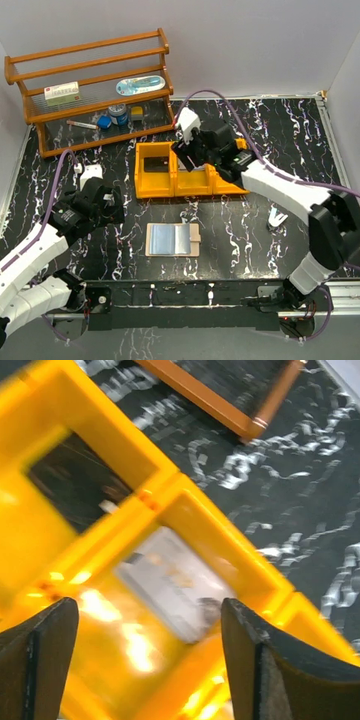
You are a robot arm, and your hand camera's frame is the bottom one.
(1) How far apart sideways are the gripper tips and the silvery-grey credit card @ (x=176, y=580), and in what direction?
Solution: Seen from the wrist camera, the silvery-grey credit card @ (x=176, y=580) is offset from the fingertips by 18 mm right.
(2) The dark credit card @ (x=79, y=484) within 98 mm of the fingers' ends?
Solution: Nope.
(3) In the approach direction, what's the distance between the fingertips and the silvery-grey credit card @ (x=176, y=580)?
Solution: Counting only the direction the gripper points, the silvery-grey credit card @ (x=176, y=580) is ahead of the jaw tips by 106 mm.
